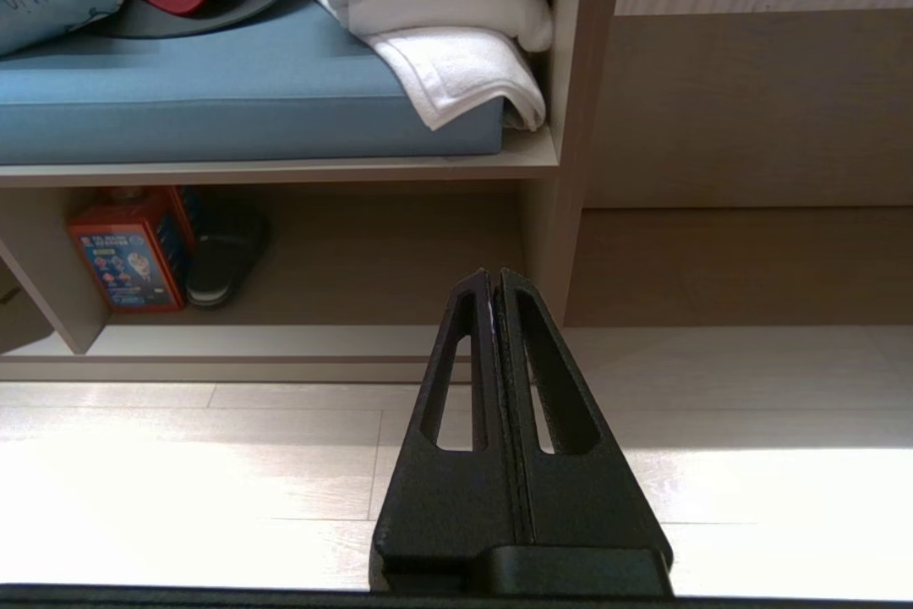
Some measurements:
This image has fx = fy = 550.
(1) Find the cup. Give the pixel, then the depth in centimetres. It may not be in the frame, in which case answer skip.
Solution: skip
(2) Locate a dark sandal and estimate the distance from the camera (centimetres). It may not be in the frame, in which case answer skip.
Solution: [227, 257], 103 centimetres
(3) Point to an upright divider panel. It may not be in the frame, in which case answer skip.
Solution: [549, 221]
